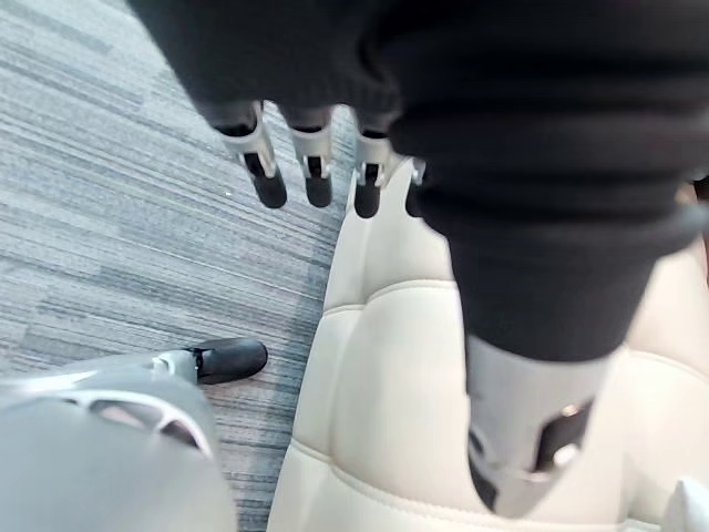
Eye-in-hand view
- what's the real distance the cream sofa @ (x=388, y=367) to the point at (x=345, y=318)
1. 94 mm
2. 65 mm
3. 136 mm
4. 45 mm
- 3. 136 mm
- Need depth of the cream sofa @ (x=388, y=367) from the camera.
1. 166 mm
2. 306 mm
- 2. 306 mm
- Depth reading at the point at (x=645, y=499)?
1. 602 mm
2. 180 mm
3. 329 mm
- 3. 329 mm
- Quick one: depth of the point at (x=81, y=164)?
1. 506 mm
2. 352 mm
3. 727 mm
- 1. 506 mm
